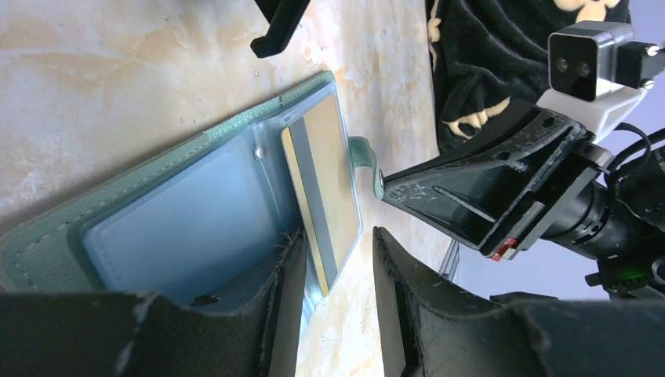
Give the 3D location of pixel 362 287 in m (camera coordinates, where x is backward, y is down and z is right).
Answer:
(-0.240, 0.070, 0.018)

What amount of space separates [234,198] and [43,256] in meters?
0.054

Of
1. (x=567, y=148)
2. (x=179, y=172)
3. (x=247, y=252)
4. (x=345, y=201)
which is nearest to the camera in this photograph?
(x=179, y=172)

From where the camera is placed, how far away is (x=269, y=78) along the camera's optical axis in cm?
14.2

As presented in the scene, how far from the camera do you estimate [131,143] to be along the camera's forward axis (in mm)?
89

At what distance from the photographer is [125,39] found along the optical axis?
8.7 centimetres

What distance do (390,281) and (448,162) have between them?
0.152 metres

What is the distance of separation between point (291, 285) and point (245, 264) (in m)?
0.026

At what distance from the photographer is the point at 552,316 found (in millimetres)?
32

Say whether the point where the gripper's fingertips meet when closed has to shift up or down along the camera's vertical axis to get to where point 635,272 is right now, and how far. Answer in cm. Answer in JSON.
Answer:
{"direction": "down", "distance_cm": 4.5}

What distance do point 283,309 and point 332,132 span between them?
0.102m

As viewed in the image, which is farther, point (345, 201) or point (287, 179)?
point (345, 201)

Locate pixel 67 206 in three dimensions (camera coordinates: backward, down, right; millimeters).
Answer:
(-74, 4, -59)

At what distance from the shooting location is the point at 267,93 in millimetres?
140

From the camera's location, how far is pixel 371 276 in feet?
0.836

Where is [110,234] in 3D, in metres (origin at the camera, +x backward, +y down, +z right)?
(-0.078, 0.011, -0.053)

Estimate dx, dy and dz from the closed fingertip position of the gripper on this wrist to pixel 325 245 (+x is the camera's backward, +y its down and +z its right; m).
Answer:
(-0.014, 0.008, -0.006)

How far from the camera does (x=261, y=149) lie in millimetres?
125

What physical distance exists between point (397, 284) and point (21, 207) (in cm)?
8.3

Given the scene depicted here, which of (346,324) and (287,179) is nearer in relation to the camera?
(287,179)

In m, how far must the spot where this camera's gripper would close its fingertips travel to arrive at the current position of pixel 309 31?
0.103

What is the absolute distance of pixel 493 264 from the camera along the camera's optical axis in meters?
0.755

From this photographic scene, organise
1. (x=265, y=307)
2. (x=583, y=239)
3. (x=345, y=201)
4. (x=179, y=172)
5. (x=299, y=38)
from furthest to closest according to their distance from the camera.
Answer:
(x=583, y=239), (x=345, y=201), (x=299, y=38), (x=179, y=172), (x=265, y=307)

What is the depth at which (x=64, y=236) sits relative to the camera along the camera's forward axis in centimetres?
7.2

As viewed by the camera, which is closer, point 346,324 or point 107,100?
point 107,100

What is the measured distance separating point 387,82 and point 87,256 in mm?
258

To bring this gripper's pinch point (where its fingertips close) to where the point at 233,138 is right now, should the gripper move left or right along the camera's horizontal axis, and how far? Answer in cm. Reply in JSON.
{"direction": "left", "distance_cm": 3.5}
